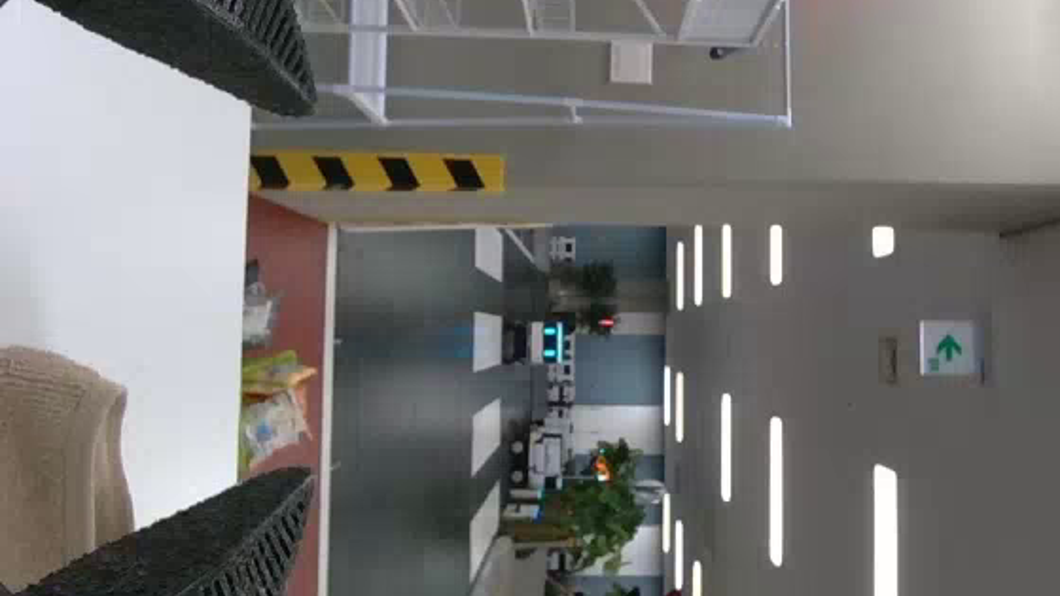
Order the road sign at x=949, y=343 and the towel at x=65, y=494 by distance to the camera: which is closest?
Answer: the towel
